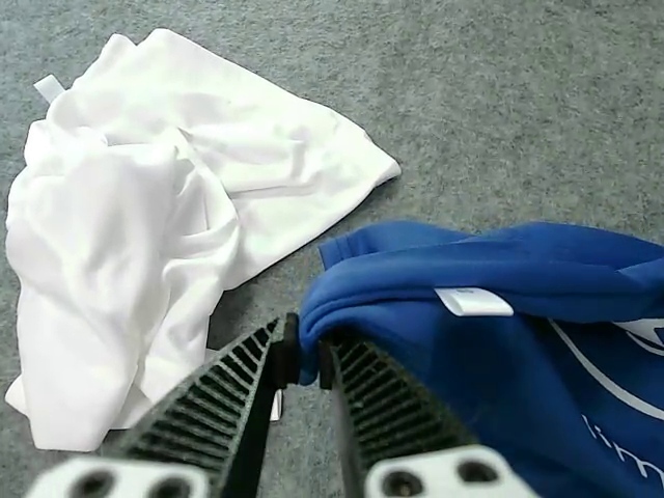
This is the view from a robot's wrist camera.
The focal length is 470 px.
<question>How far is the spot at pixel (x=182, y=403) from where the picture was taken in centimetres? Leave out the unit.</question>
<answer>9.4</answer>
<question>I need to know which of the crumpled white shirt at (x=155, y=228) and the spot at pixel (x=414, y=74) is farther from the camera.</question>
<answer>spot at pixel (x=414, y=74)</answer>
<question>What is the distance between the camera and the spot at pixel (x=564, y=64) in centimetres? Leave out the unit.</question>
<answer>29.4</answer>
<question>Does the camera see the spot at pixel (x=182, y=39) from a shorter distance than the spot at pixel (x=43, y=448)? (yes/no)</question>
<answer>no</answer>
